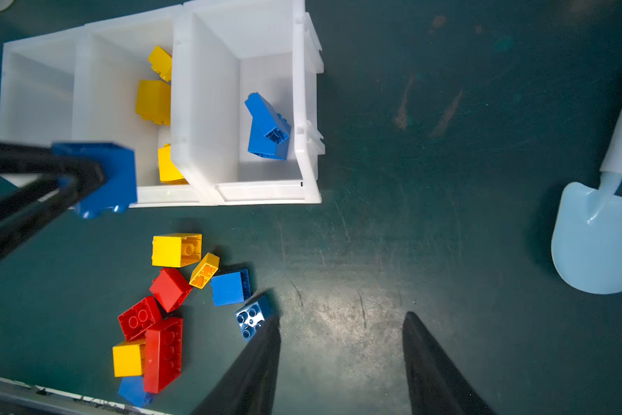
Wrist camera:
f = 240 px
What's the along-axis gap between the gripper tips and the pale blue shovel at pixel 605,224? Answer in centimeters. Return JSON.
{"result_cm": 11.6}

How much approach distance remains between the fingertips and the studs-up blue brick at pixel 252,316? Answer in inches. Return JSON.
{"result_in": 4.5}

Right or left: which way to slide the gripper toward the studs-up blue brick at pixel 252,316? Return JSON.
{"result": "left"}

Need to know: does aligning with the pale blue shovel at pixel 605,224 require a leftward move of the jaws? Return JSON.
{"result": false}

